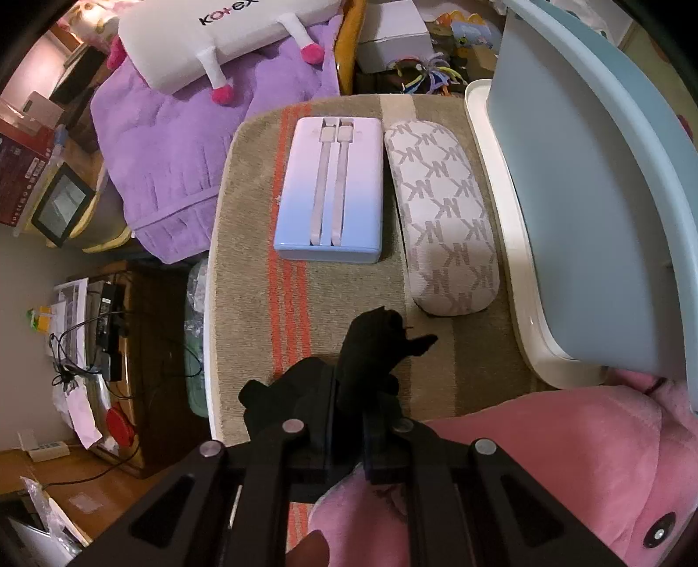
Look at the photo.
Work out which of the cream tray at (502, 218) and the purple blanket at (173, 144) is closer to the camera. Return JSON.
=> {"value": "cream tray"}
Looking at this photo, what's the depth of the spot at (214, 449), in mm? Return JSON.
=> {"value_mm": 61}
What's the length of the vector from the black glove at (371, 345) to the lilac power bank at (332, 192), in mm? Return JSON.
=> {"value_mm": 123}
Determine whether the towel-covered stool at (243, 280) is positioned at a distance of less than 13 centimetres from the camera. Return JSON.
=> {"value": false}
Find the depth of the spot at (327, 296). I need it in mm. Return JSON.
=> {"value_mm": 192}
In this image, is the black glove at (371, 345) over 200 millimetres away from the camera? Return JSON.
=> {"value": false}
